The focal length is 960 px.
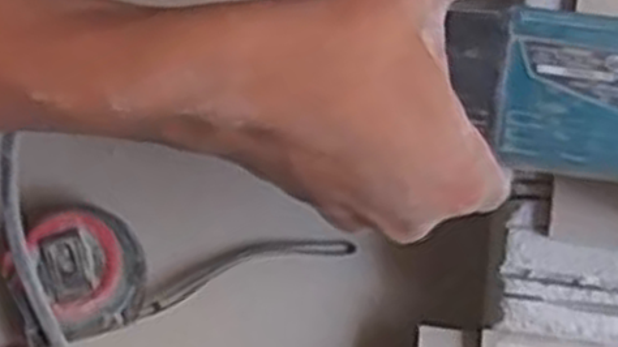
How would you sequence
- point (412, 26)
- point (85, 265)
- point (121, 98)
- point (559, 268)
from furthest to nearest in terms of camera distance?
point (85, 265) > point (559, 268) > point (412, 26) > point (121, 98)

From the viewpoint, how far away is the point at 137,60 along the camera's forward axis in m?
0.29

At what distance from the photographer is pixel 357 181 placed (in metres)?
0.33

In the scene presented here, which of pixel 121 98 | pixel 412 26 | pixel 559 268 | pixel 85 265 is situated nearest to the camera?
pixel 121 98

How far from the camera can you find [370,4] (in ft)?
1.02

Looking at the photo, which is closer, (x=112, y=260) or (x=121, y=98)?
(x=121, y=98)

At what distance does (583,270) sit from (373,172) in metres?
0.13

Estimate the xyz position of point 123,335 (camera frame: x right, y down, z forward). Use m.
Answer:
(-0.088, 0.076, 0.468)

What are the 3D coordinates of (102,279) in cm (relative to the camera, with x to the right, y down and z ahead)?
(-9.6, 4.9, 46.1)

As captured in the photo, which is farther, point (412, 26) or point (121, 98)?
point (412, 26)

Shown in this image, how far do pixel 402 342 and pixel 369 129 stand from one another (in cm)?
19.1

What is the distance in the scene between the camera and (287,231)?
0.49 m

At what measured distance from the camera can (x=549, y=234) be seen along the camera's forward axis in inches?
16.04

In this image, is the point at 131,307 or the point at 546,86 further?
the point at 131,307

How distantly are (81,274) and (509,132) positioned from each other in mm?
221

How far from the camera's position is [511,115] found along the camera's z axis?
34.4 centimetres

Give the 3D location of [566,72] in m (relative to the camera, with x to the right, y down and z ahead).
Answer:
(0.092, -0.036, 0.338)

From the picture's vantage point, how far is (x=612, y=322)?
40.0 centimetres

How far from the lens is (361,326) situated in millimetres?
479

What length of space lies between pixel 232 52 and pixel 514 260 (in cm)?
17.6

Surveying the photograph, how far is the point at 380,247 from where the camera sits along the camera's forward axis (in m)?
0.49

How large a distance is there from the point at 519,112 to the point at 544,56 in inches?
0.87

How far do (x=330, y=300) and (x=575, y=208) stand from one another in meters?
0.14
